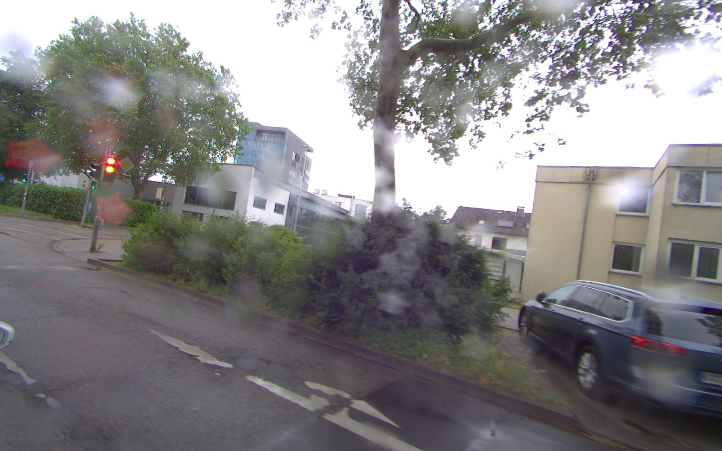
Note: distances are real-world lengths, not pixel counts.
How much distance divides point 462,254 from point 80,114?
1455 inches

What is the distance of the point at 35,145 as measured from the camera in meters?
33.8

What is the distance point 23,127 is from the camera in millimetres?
40469

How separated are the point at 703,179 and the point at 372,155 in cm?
1443

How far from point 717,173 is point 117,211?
39.7m

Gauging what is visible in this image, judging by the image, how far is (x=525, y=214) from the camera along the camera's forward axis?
56.6 metres

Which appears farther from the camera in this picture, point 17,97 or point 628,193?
point 17,97

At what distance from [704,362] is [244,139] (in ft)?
140

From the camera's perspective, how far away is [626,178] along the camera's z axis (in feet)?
60.8

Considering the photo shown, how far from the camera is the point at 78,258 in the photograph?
10.9 meters

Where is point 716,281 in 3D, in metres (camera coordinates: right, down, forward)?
(13.27, 1.65, 13.90)

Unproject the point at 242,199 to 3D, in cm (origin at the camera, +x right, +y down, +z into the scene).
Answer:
(-1584, -462, 4899)

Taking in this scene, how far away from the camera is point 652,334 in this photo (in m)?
4.08

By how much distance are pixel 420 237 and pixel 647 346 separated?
11.7ft

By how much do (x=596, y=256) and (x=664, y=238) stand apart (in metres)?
4.24

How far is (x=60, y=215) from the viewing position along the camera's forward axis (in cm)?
2888

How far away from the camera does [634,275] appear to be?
18.1 metres

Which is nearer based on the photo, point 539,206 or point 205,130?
point 539,206

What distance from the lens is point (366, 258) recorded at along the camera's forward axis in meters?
6.70

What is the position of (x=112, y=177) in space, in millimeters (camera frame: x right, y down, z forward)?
(-8282, -1839, 12298)

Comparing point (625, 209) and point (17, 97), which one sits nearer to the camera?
point (625, 209)

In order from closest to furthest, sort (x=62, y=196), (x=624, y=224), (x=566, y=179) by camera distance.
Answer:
(x=624, y=224) → (x=566, y=179) → (x=62, y=196)

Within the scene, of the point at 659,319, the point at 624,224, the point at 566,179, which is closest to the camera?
the point at 659,319
